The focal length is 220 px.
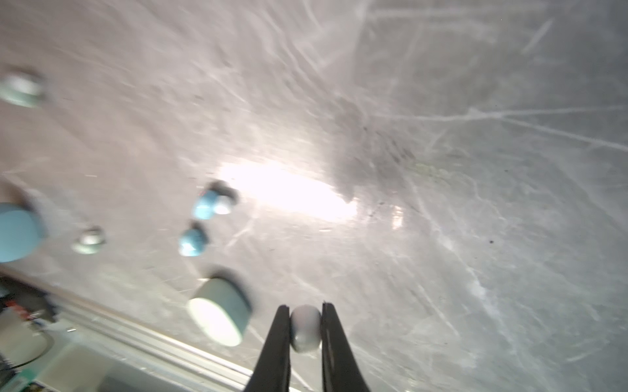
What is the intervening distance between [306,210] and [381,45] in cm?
9.3

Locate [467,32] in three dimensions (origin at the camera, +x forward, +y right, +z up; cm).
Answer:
(8.9, 6.5, 5.9)

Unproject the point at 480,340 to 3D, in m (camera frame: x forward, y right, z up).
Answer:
(0.156, 0.124, -0.100)

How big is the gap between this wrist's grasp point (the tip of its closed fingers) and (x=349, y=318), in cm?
10.6

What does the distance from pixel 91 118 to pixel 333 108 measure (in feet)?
0.568

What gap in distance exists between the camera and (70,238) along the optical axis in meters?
0.239

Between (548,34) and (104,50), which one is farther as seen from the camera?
(104,50)

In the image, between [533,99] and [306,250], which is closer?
[533,99]

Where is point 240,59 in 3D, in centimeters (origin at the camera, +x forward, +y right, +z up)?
(11.5, -3.4, 6.4)

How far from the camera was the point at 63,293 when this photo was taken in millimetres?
315

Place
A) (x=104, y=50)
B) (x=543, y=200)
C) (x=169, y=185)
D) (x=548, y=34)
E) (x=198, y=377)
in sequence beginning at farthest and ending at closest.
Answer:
(x=198, y=377), (x=169, y=185), (x=104, y=50), (x=543, y=200), (x=548, y=34)

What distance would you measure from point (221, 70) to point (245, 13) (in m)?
0.029

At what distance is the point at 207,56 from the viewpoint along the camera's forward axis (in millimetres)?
118

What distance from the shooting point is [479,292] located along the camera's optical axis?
5.49 inches

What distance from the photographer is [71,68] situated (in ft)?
0.469

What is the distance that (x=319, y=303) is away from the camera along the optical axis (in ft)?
0.600

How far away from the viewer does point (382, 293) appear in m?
0.161

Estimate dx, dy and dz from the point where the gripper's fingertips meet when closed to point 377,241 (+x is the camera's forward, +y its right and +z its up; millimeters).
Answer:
(48, 47, 19)

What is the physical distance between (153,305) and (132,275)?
0.147 ft

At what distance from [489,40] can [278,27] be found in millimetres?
89

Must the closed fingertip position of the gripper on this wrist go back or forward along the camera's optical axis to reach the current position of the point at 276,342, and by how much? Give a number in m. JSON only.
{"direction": "back", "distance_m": 0.024}

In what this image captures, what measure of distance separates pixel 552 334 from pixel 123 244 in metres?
0.348

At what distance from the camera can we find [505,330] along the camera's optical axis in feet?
0.483

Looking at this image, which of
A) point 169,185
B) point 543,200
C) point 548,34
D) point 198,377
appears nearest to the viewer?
point 548,34

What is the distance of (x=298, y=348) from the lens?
0.083 meters

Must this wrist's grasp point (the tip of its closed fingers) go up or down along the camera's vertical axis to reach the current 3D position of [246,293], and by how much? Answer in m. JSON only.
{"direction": "down", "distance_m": 0.039}
